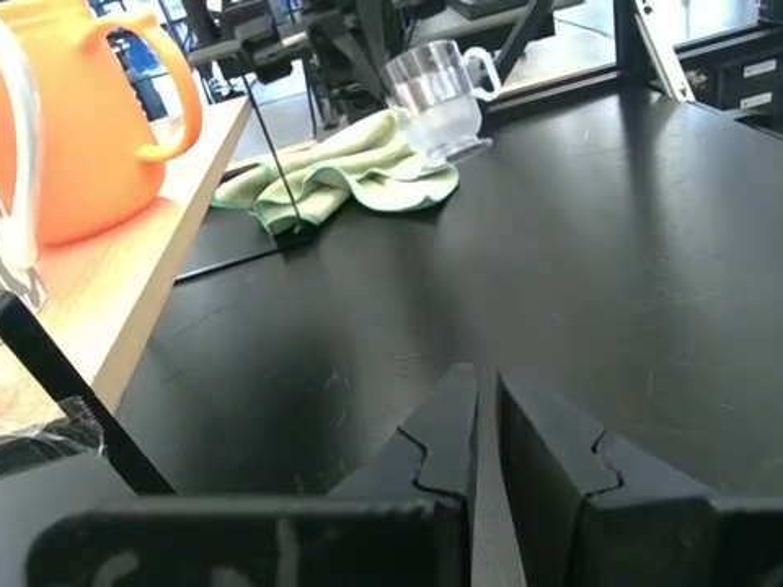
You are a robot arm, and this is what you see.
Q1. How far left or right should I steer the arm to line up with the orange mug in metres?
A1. left: 0.154

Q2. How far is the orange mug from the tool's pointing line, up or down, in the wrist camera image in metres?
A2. up: 0.027

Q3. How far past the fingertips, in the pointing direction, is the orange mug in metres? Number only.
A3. 0.130

